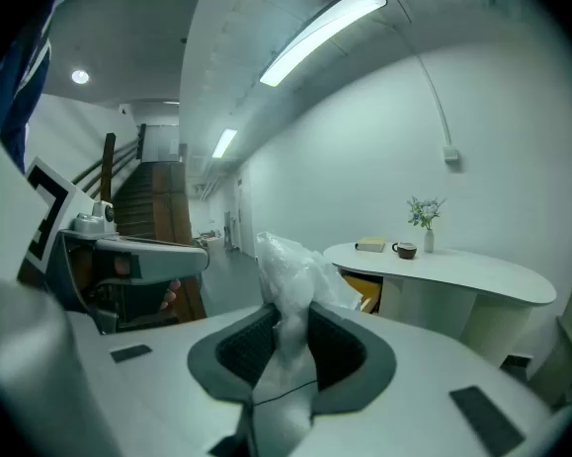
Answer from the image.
the crumpled white wad seen at (x=286, y=267) depth: 0.1 metres
distant one of point (x=259, y=202), point (x=290, y=217): Point (x=259, y=202)
point (x=228, y=298) to point (x=282, y=294) straight line: 1.9 metres
depth reading for point (x=376, y=137): 0.9 metres
